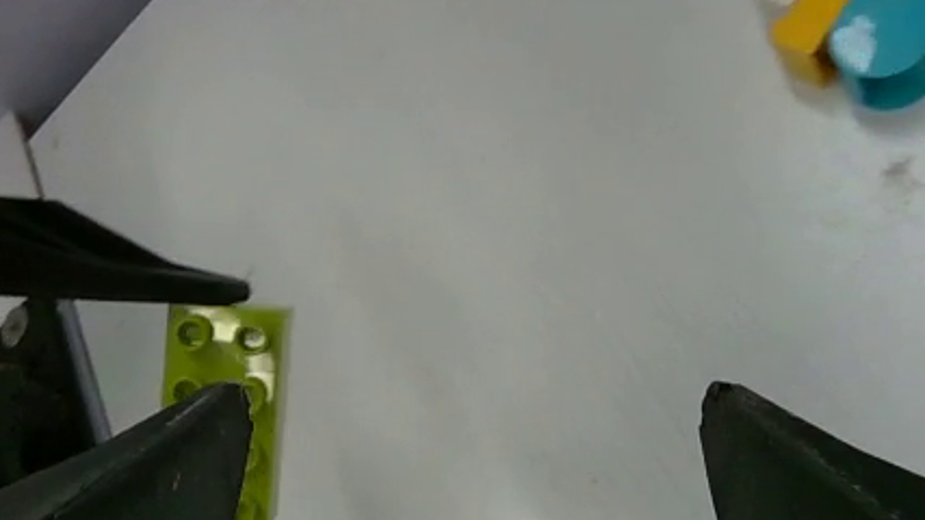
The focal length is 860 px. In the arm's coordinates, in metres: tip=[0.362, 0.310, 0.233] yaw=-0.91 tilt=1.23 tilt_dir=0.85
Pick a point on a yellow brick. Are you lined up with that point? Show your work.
Yellow brick: pixel (804, 29)
Where the gripper would land if lowered vertically: (759, 495)
Gap right in the picture: about 0.046 m
Gap up in the picture: about 0.180 m
Picture right, in the arm's axes = (cos(yaw), sin(yaw)) = (cos(-0.91), sin(-0.91)) = (0.614, -0.790)
Picture up, in the arm's axes = (-sin(yaw), cos(yaw)) = (0.790, 0.614)
Move = gap right * picture right + gap up * picture up = 0.046 * (0.614, -0.790) + 0.180 * (0.790, 0.614) = (0.170, 0.074) m
Goal = tip + move = (0.362, 0.310) + (0.170, 0.074) = (0.532, 0.384) m
Distance to move = sqrt(0.170^2 + 0.074^2) = 0.185 m
Lined up (within 0.02 m)? 0.185 >= 0.02, so no
